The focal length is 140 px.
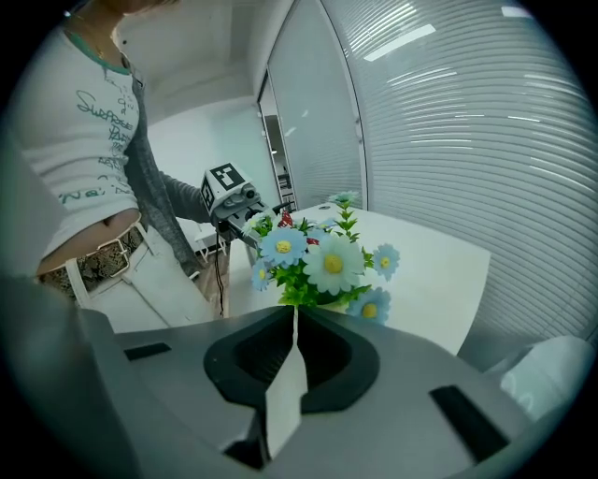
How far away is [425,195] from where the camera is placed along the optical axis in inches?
16.43

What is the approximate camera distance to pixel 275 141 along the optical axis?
218.3 centimetres

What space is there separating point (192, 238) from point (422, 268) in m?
2.980

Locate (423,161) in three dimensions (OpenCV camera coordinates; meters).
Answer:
(0.446, -0.274, 0.375)

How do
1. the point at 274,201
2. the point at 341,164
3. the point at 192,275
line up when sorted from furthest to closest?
the point at 274,201, the point at 192,275, the point at 341,164

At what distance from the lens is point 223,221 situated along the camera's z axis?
0.249 meters

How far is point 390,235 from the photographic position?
387 mm

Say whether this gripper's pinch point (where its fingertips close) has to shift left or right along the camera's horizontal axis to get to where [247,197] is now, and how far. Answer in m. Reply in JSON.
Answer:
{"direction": "left", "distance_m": 0.097}

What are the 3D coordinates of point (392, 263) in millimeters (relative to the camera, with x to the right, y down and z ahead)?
(95, 26, 128)

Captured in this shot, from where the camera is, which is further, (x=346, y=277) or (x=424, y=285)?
(x=424, y=285)

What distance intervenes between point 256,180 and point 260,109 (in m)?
1.259

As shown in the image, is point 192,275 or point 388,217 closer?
point 388,217

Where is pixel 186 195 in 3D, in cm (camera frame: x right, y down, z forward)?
(-30.1, -11.1, 31.0)

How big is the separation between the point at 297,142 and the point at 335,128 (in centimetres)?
56.8

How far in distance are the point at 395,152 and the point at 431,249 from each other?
424mm

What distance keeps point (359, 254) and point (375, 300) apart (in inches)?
2.06

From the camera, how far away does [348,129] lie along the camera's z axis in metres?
0.615

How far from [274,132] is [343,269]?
2793 millimetres

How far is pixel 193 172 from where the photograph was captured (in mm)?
1918

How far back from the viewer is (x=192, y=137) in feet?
5.617

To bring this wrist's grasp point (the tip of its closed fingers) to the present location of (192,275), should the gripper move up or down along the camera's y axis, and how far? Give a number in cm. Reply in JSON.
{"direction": "down", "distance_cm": 51.4}

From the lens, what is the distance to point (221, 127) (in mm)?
1817

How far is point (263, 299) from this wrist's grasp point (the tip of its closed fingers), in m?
0.192

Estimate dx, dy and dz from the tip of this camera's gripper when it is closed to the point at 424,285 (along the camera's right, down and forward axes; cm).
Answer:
(24.3, 3.8, 10.2)

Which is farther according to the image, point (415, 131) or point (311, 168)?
point (311, 168)

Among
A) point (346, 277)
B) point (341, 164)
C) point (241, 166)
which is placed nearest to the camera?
point (346, 277)

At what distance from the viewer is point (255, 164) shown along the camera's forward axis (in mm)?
2213
